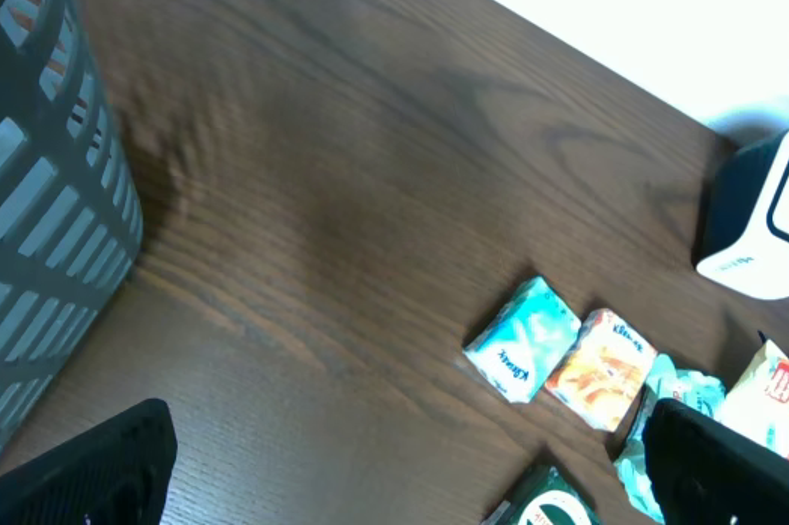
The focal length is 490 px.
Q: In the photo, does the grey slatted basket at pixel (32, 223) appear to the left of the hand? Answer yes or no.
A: Yes
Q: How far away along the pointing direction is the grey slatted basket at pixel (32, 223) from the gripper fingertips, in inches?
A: 3.2
